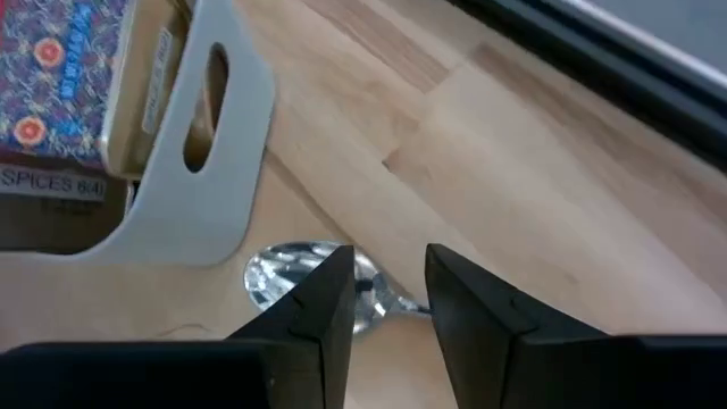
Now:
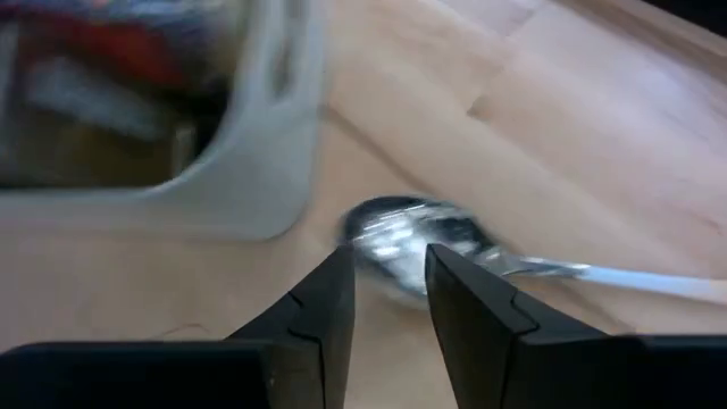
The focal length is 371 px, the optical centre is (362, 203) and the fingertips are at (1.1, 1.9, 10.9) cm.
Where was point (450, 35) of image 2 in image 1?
[379, 90]
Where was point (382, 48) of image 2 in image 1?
[320, 101]
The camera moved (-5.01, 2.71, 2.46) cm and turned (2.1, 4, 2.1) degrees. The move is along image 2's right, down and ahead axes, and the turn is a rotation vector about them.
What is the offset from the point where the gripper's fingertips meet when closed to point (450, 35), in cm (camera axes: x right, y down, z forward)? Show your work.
In image 1: (379, 90)
Lens distortion: small
With the camera's turn undone = (379, 90) rotated by (-2.1, -4, -2.1) degrees = (349, 105)
Parallax in x = 349 - 450 = -101 px
Pixels from centre = 349 - 362 = -13 px
Depth = (focal length * move right - pixels from centre * move ahead) / parallax = (371 * (-5.01) - (-13) * 2.46) / (-101) = (-1858.71 - (-31.98)) / (-101) = -1826.73 / (-101) = 18.1 cm
Right of the camera = (x - centre x) * depth / focal length = (450 - 362) * 18.1 / 371 = 4.3 cm
Down from the camera = (y - centre y) * depth / focal length = (35 - 203) * 18.1 / 371 = -8.2 cm
Offset = (right, down, depth) - fingertips = (4.3, -8.2, 18.1) - (1.1, 1.9, 10.9) = (3.2, -10.1, 7.2) cm
Would the fingertips close on that exact spot? no
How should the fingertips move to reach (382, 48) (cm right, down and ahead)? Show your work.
In image 1: (320, 101)
Lens distortion: small
With the camera's turn undone = (320, 101) rotated by (-2.1, -4, -2.1) degrees = (291, 117)
Parallax in x = 291 - 382 = -91 px
Pixels from centre = 291 - 362 = -71 px
Depth = (focal length * move right - pixels from centre * move ahead) / parallax = (371 * (-5.01) - (-71) * 2.46) / (-91) = (-1858.71 - (-174.66)) / (-91) = -1684.05 / (-91) = 18.5 cm
Right of the camera = (x - centre x) * depth / focal length = (382 - 362) * 18.5 / 371 = 1.0 cm
Down from the camera = (y - centre y) * depth / focal length = (48 - 203) * 18.5 / 371 = -7.7 cm
Offset = (right, down, depth) - fingertips = (1.0, -7.7, 18.5) - (1.1, 1.9, 10.9) = (-0.1, -9.6, 7.6) cm
Would the fingertips close on that exact spot? no
